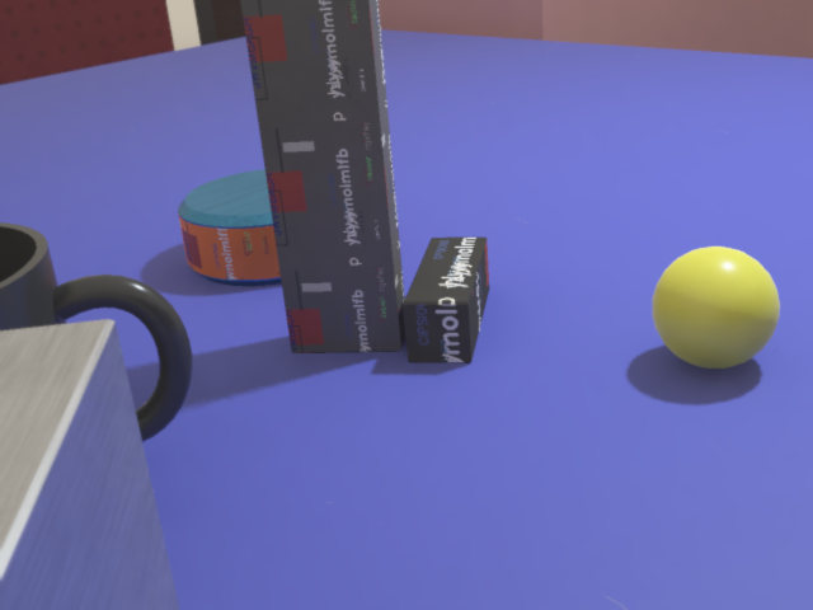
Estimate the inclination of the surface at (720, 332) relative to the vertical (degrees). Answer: 1
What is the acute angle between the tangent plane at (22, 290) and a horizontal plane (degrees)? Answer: 90
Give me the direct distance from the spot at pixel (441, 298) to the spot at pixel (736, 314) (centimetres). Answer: 10
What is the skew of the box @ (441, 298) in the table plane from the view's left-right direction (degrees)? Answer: 80
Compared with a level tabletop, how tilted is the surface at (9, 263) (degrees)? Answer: 90
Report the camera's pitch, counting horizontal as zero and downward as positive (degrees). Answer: 24
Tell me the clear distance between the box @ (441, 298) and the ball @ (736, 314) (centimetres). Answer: 7
